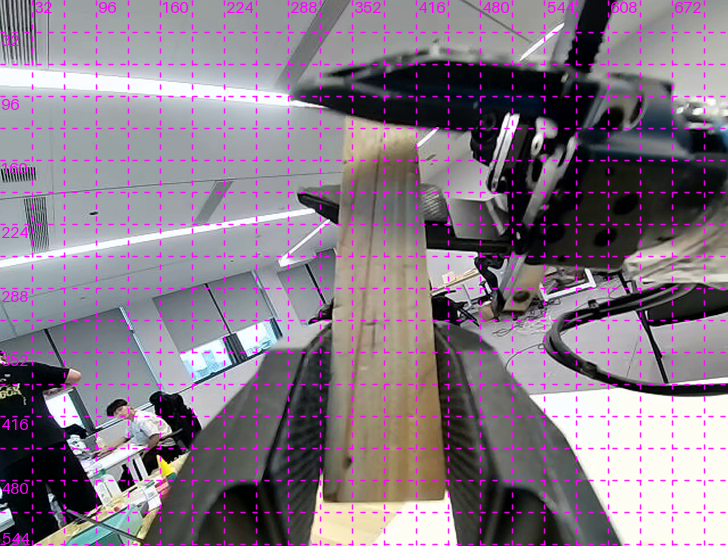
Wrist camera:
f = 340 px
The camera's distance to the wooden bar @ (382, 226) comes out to 108 mm.
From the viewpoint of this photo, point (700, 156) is 129 mm away.
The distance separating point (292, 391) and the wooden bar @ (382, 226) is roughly 61 mm.
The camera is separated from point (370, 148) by 115 mm.
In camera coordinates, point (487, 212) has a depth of 164 mm.
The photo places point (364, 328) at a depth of 89 mm.
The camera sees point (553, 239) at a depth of 132 mm.
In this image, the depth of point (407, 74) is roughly 107 mm.
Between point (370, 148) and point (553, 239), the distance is 77 mm.
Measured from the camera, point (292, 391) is 65 mm away.
